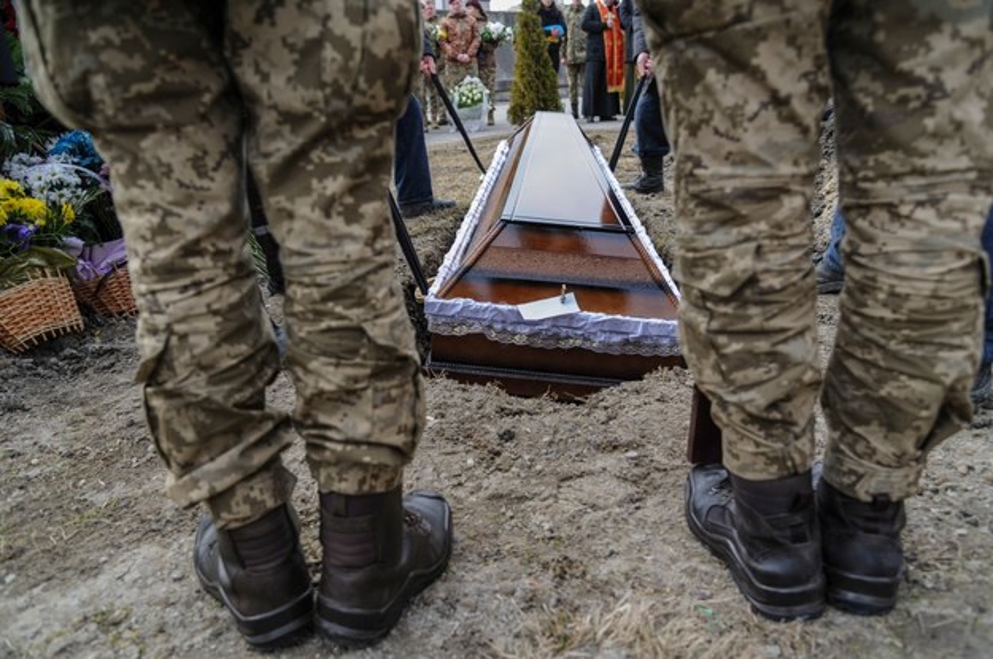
Looking at this photo, what's the depth of the dark trousers @ (412,158)? ~3.56m.
Q: distance between the wicker basket @ (108,292) and the white paper card on coffin @ (550,307)? ~1.18m.
What distance is the wicker basket @ (108,292) from the camera at? ~2.55m.
The point at (706,181) or the white paper card on coffin @ (550,307): which one is farther away from the camera? The white paper card on coffin @ (550,307).
How far is the point at (793,72) from where the picture was taken? ~1.24m.
